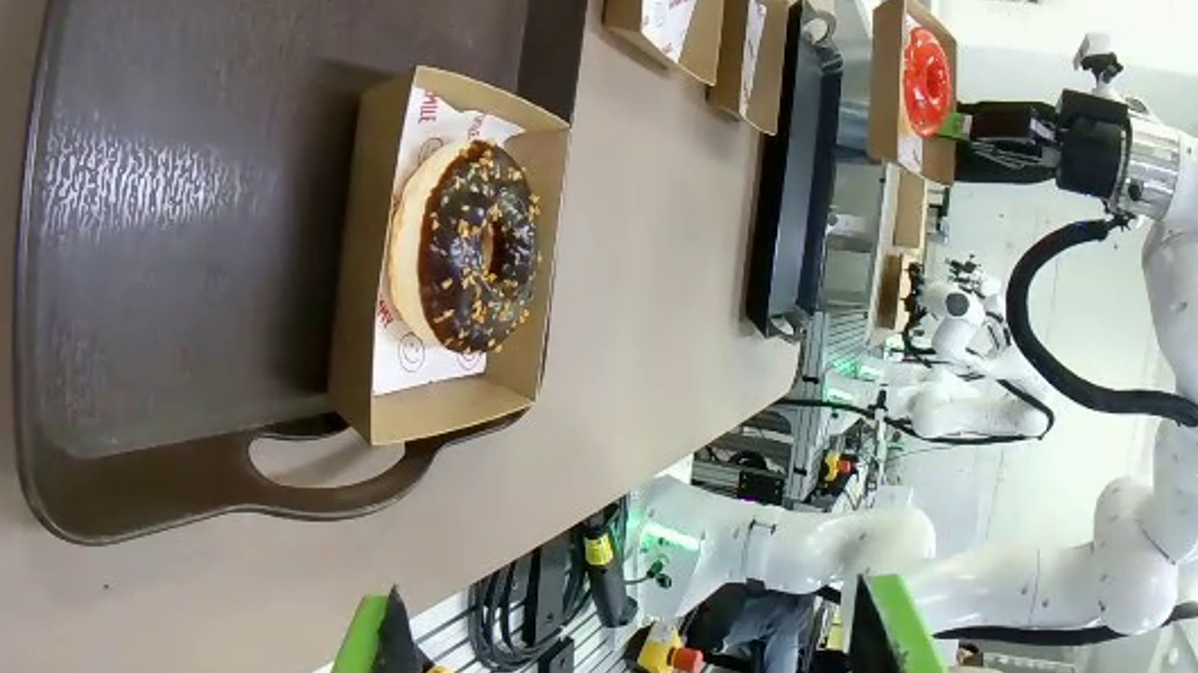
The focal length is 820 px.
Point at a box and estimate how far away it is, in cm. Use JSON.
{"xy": [464, 403], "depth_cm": 37.2}
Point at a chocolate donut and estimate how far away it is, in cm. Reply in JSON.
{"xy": [464, 231], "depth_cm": 33.1}
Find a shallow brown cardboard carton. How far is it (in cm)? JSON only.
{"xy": [735, 19], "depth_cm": 65.3}
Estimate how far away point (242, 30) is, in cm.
24.1
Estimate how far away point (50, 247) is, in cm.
18.9
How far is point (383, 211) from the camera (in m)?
0.284
